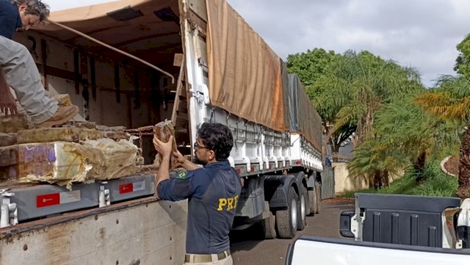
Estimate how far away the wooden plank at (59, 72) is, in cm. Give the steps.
Opposite edges: (44, 69), (75, 76)
True size: about 42.4 cm
Apparent size = sqrt((75 - 44)^2 + (76 - 69)^2) = 32 px
Focal length: about 520 px
Distance from the camera = focal length * true size / apparent size = 520 * 42.4 / 32 = 689.0 cm
